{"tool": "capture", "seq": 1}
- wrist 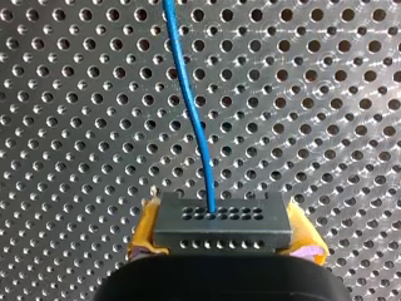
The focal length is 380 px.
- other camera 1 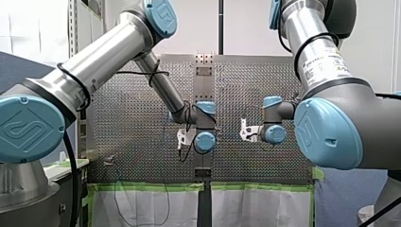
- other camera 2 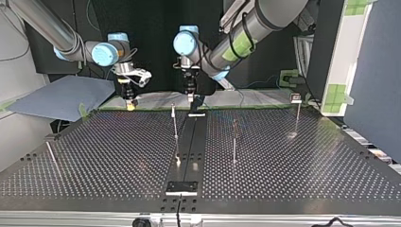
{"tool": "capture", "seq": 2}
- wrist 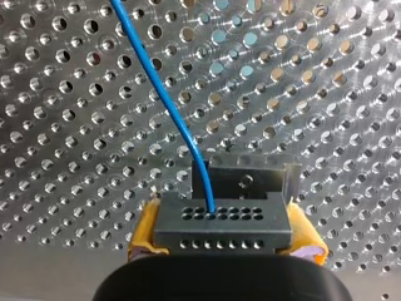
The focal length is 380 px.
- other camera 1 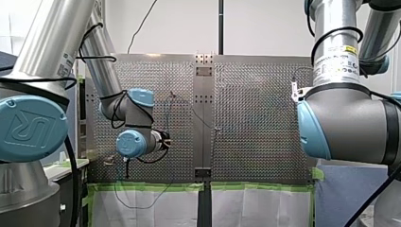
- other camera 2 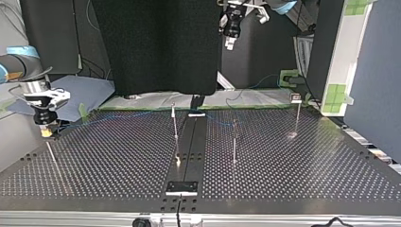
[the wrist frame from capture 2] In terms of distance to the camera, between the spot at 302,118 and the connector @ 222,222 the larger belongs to the spot at 302,118.
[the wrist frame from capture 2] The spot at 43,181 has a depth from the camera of 29.7 centimeters.
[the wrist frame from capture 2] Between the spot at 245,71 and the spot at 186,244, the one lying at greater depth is the spot at 245,71.
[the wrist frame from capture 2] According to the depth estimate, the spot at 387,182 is 27.5 centimeters from the camera.
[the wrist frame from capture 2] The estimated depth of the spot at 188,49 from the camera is 24.7 centimeters.
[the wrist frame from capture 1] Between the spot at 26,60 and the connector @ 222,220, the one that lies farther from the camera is the spot at 26,60.
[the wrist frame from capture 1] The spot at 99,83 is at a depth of 29.3 centimeters.
